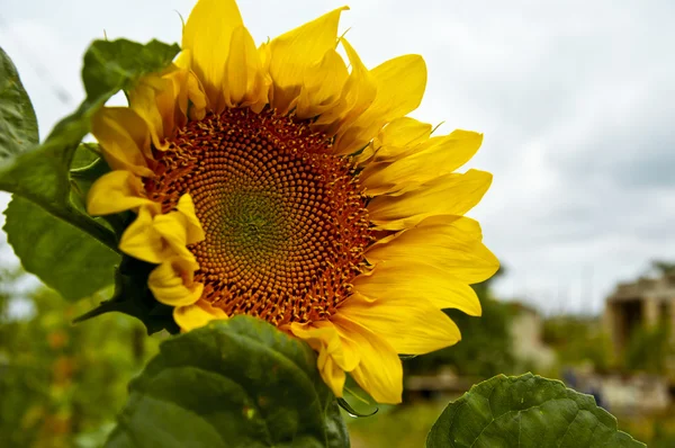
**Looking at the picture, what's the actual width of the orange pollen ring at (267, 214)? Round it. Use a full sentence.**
The orange pollen ring at (267, 214) is roughly 13 cm across.

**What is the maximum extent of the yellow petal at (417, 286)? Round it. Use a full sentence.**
The longest visible dimension of the yellow petal at (417, 286) is 7 cm.

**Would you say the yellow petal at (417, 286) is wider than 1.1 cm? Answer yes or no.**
Yes.

